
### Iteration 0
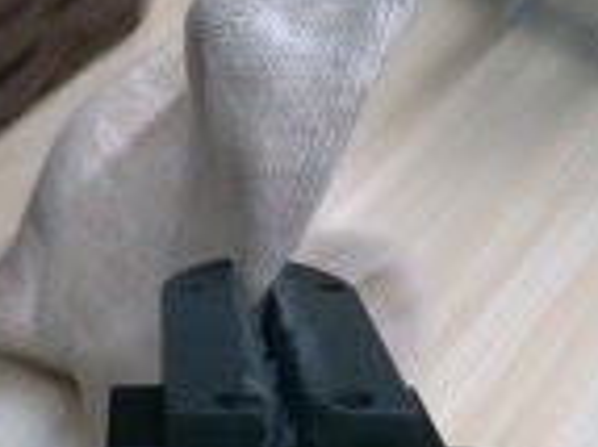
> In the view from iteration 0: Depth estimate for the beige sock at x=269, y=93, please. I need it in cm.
9.8
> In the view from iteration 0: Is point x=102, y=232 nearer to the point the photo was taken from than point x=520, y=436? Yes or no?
yes

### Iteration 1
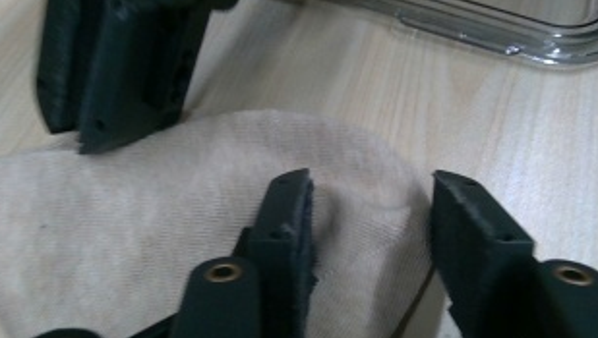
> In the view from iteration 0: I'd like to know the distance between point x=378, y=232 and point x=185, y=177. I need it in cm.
9.4
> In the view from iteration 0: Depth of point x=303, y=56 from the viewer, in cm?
9.7

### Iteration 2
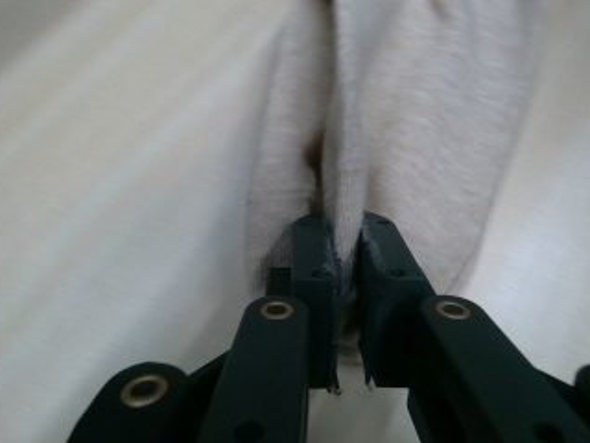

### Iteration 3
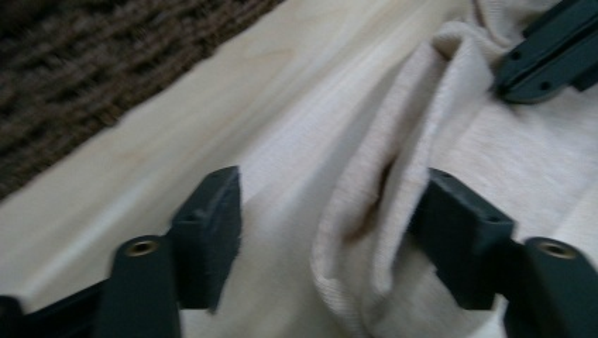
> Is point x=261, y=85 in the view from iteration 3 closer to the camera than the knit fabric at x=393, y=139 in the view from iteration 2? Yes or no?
no
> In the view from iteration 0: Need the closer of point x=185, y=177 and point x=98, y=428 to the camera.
point x=185, y=177
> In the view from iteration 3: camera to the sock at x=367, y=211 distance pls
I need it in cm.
9.4
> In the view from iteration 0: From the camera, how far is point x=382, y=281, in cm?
20.2
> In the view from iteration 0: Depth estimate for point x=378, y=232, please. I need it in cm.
21.2
